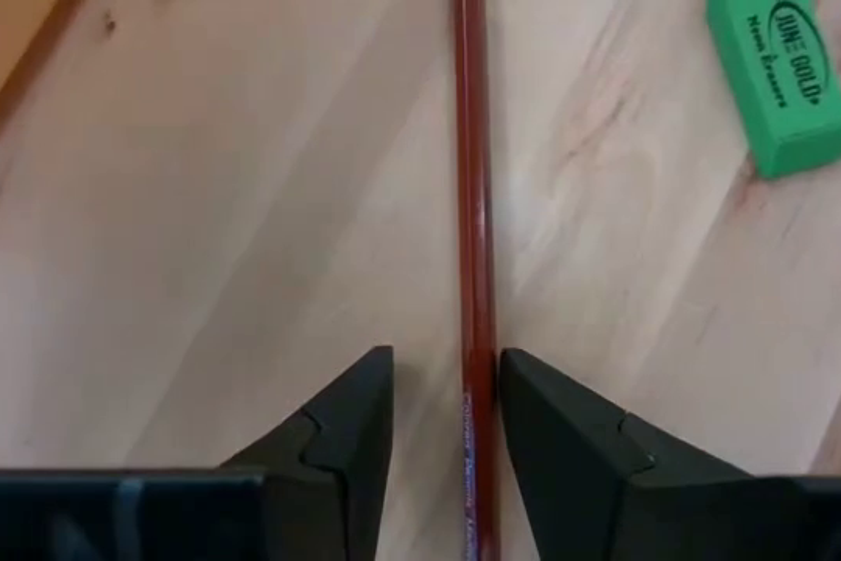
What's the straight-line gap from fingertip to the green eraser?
9.8 centimeters
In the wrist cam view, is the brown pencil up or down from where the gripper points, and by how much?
3.1 centimeters up
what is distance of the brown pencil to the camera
10.9 centimeters
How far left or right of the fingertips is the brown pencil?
0.3 centimeters right
